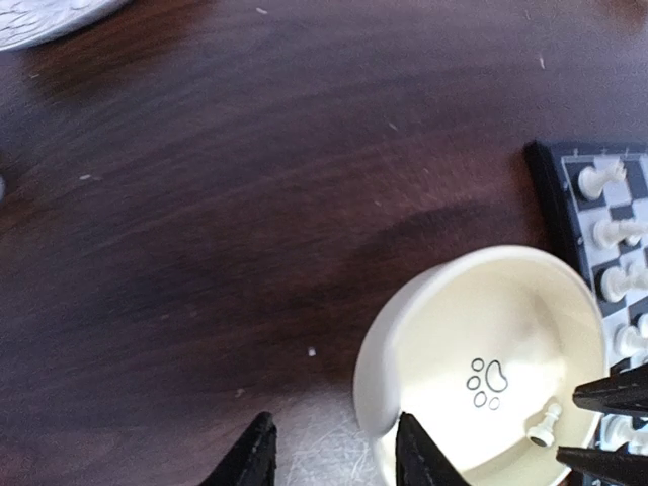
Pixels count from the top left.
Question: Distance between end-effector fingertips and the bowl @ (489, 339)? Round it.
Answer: 0.09 metres.

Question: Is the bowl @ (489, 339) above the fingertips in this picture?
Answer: Yes.

